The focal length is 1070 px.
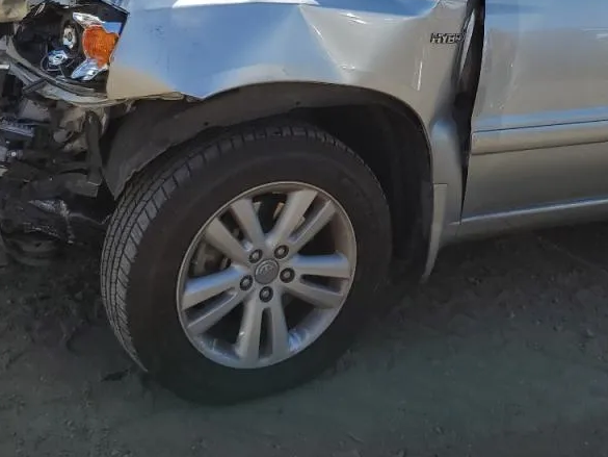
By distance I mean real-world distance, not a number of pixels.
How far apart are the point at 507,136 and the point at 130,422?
1394 millimetres

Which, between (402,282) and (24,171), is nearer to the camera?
(24,171)

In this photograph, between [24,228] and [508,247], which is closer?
[24,228]

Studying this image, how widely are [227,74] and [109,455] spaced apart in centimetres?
106

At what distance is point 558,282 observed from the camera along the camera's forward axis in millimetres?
4120

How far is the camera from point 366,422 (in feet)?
10.4

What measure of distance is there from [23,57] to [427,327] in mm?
1627

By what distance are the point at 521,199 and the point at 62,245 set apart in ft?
4.75

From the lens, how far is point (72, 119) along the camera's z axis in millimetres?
2887

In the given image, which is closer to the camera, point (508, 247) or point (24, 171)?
point (24, 171)

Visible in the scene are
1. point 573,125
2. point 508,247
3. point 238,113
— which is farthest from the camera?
point 508,247

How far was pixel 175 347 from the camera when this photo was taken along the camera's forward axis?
3022mm

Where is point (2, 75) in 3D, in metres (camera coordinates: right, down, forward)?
(-0.81, -0.41, 2.94)

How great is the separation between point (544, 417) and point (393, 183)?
85 cm

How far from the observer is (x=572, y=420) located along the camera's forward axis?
328 centimetres

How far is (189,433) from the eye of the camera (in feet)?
10.1

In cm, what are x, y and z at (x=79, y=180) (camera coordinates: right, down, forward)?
(-60, -13, 295)

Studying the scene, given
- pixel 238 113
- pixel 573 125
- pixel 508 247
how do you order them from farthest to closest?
pixel 508 247 > pixel 573 125 > pixel 238 113

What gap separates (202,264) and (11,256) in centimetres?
57

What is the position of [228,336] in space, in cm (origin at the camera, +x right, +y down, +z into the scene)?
(-22, 31, 319)

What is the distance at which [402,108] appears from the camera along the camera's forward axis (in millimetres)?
3108

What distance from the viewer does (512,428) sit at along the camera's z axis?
3207mm

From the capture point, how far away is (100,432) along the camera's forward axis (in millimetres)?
3050
